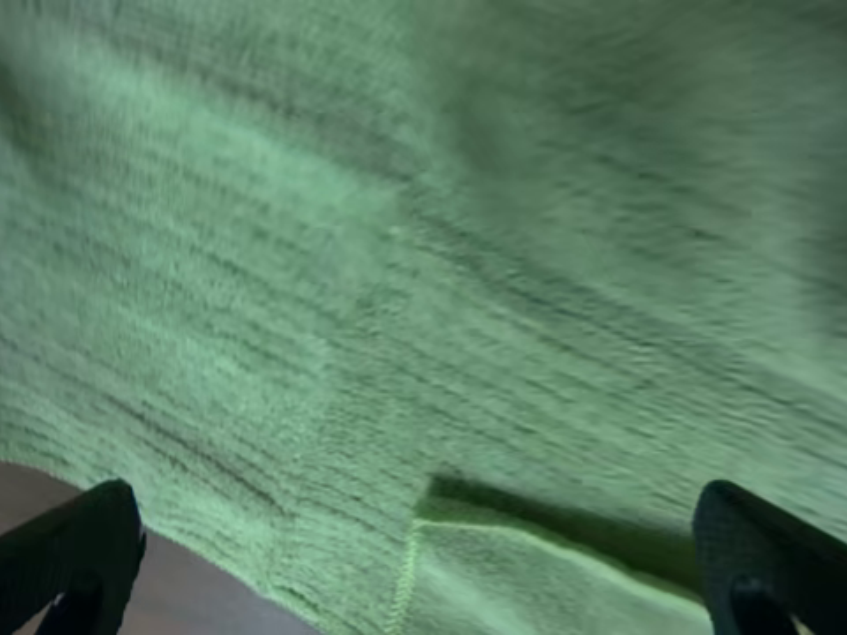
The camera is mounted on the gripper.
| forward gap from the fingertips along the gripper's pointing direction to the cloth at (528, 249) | 6.3 cm. |
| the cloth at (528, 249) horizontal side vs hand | Right. |
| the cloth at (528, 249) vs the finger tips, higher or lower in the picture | Higher. |
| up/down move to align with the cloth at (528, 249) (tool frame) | Up 2.7 cm. |
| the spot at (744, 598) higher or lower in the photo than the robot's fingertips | Lower. |
